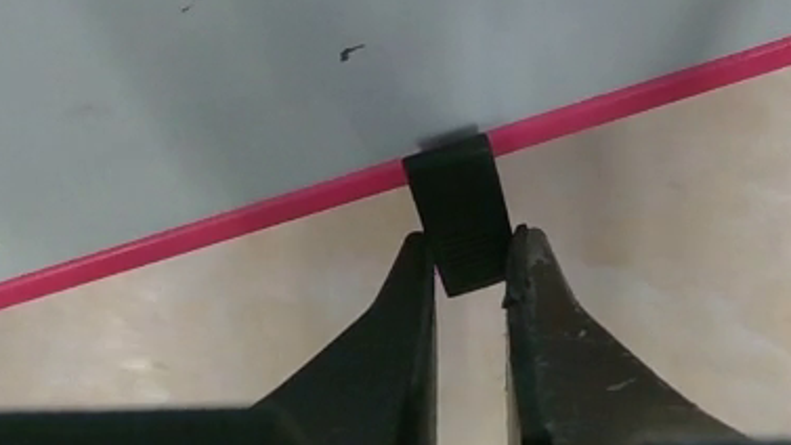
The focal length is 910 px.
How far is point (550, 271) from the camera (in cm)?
11.7
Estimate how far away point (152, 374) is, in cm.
17.8
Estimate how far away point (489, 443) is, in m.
0.179
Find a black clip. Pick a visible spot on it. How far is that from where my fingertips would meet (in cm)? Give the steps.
Where the fingertips would meet: at (478, 253), depth ≈ 14.9 cm
Black clip: at (454, 200), depth ≈ 12.8 cm
Forward = object depth - fingertip depth = 12.8 - 14.9 = -2.1 cm
Right of the fingertips ≈ -0.3 cm
Down from the fingertips ≈ -1.0 cm
Straight-line distance = √(forward² + right² + down²) = √((-2.1)² + (-0.3)² + (-1.0)²) = 2.3 cm
